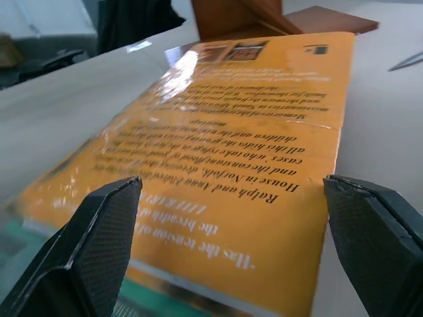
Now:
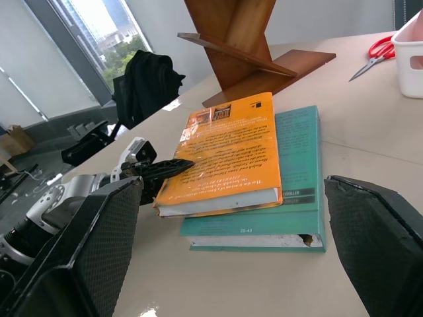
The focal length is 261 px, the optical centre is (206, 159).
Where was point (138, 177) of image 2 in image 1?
on the gripper
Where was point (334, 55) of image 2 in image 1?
[375, 25]
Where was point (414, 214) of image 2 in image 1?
on the gripper
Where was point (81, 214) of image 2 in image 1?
on the gripper
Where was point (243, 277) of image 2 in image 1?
out of view
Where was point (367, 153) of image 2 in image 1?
hidden
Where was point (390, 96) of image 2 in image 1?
out of view
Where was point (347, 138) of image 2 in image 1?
hidden
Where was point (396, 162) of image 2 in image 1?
out of view
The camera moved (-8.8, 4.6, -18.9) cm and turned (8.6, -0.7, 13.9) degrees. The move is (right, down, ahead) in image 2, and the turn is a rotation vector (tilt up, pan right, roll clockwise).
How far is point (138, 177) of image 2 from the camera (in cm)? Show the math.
In image 1: it moves with the camera, so can't triangulate
Estimated depth ≈ 10.5 cm
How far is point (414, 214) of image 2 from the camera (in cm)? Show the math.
In image 1: it moves with the camera, so can't triangulate
Estimated depth ≈ 6.6 cm
